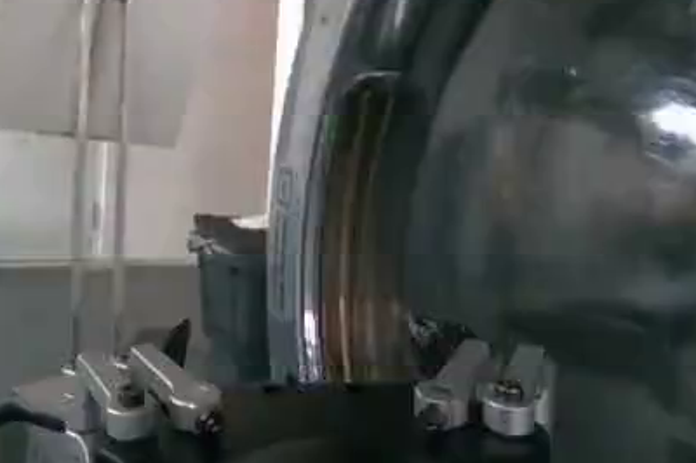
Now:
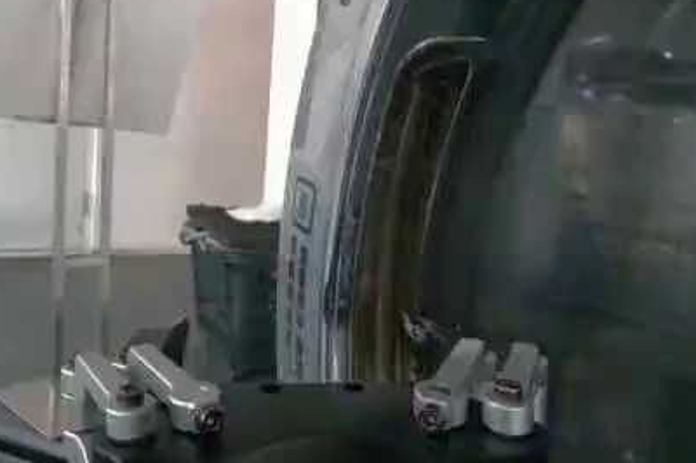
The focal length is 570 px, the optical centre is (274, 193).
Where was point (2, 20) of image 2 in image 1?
[27, 42]
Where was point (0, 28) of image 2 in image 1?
[26, 50]
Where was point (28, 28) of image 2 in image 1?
[51, 50]
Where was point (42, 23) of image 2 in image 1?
[63, 45]
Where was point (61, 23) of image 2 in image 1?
[81, 45]
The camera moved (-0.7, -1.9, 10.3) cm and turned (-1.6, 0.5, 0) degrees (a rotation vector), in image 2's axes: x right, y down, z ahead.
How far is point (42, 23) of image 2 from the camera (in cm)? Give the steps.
Same point in image 1: (63, 45)
Lens distortion: small
Without the rotation = (63, 45) rotated by (1.6, -0.5, 0) degrees = (56, 27)
Disparity in x = 56 - 42 = 14 px
Pixels from centre = 56 - 274 = -218 px
Depth = (focal length * move right - pixels from centre * move ahead) / disparity = (570 * (-0.7) - (-218) * 10.3) / 14 = (-399 - (-2245.4)) / 14 = 1846.4 / 14 = 131.9 cm
